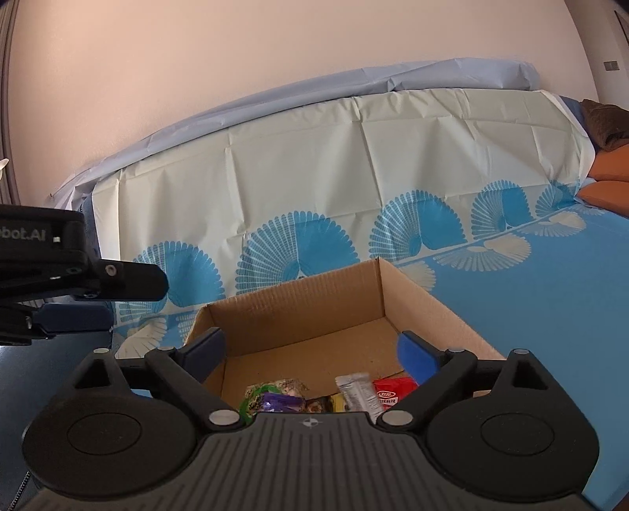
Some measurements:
Query: Which one is more distant from the lens: point (x=437, y=132) or the purple wrapper seen at (x=281, y=403)?
Result: Point (x=437, y=132).
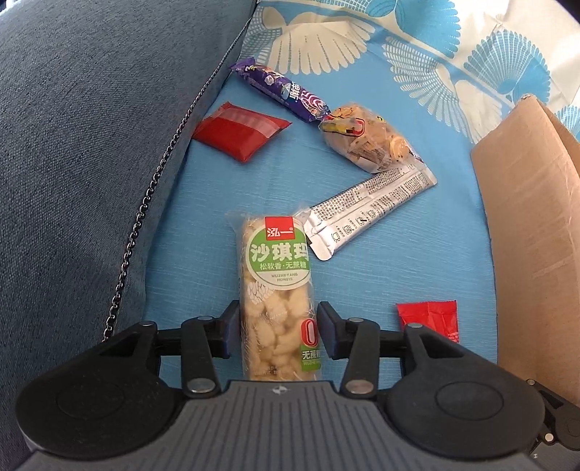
Query: Which one is more distant from the lens: the silver sachet seen at (x=370, y=213) or the green label seen at (x=279, y=256)?
Result: The silver sachet.
